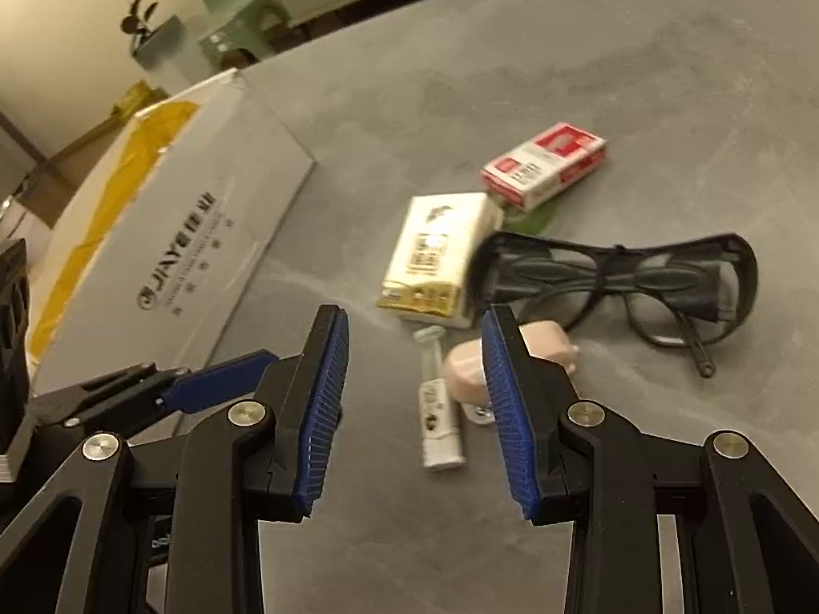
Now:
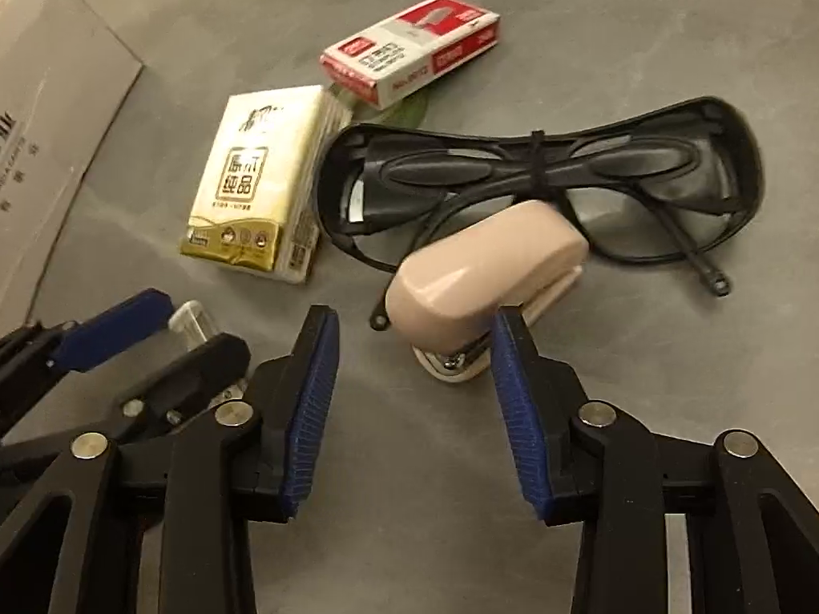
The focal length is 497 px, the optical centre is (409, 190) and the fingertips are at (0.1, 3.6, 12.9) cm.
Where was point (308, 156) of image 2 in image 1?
[475, 243]
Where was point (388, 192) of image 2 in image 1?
[512, 279]
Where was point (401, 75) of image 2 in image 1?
[540, 187]
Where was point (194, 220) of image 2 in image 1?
[389, 283]
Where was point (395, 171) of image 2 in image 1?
[517, 266]
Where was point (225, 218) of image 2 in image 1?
[416, 282]
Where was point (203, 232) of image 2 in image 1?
[398, 291]
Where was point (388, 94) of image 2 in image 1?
[531, 201]
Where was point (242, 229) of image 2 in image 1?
[429, 289]
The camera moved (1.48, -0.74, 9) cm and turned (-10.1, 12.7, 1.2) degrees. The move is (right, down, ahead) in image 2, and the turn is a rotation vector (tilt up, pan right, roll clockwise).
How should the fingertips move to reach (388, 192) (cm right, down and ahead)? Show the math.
Match in image 1: (512, 279)
Lens distortion: too large to triangulate
Estimated depth: about 16.5 cm
Right of the camera = (x - centre x) * depth / focal length = (388 - 409) * 16.5 / 497 = -0.7 cm
Down from the camera = (y - centre y) * depth / focal length = (192 - 190) * 16.5 / 497 = 0.1 cm
From the fingertips = (right, down, depth) - fingertips = (-0.7, 0.1, 16.5) - (0.1, 3.6, 12.9) = (-0.8, -3.5, 3.6) cm
Would closing now pinch that exact spot? no
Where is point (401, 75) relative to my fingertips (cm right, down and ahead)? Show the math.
Match in image 1: (540, 187)
Lens distortion: too large to triangulate
Estimated depth: about 19.0 cm
Right of the camera = (x - centre x) * depth / focal length = (401 - 409) * 19.0 / 497 = -0.3 cm
Down from the camera = (y - centre y) * depth / focal length = (75 - 190) * 19.0 / 497 = -4.4 cm
From the fingertips = (right, down, depth) - fingertips = (-0.3, -4.4, 19.0) - (0.1, 3.6, 12.9) = (-0.4, -8.0, 6.1) cm
Would closing now pinch that exact spot? no
